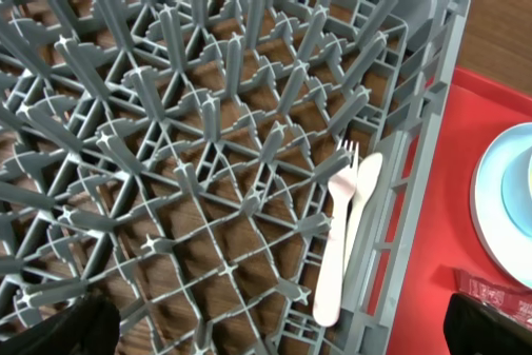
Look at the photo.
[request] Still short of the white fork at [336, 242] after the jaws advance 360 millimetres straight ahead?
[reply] No
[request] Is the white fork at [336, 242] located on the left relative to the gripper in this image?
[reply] No
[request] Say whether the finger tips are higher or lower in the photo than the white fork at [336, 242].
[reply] Lower
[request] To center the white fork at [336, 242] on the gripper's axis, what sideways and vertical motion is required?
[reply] 47 millimetres right, then 95 millimetres down
